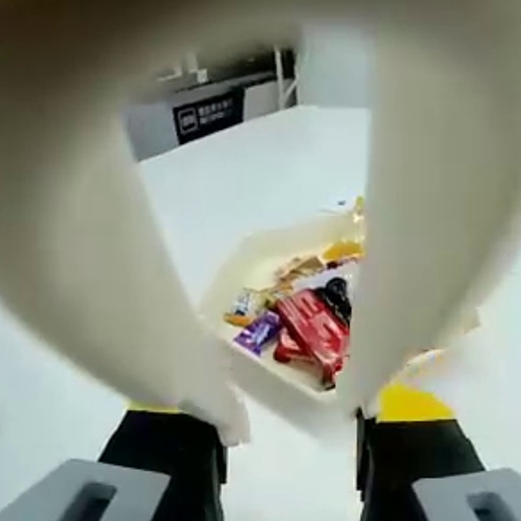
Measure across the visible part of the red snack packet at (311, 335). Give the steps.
Actual size ≈ 3.0 cm
Edge pixels: (300, 347), (333, 314)
Size in pixels = √((333 - 300)² + (347 - 314)²) = 47 px
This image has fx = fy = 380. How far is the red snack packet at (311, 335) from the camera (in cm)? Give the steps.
Distance from the camera = focal length · actual size / size in pixels = 380 · 3.0 / 47 = 24.3 cm
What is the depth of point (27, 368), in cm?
24.4
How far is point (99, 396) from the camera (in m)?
0.225
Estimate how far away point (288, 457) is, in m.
0.183
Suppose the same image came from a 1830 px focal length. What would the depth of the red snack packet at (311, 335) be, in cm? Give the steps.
Distance from the camera = focal length · actual size / size in pixels = 1830 · 3.0 / 47 = 116.8 cm
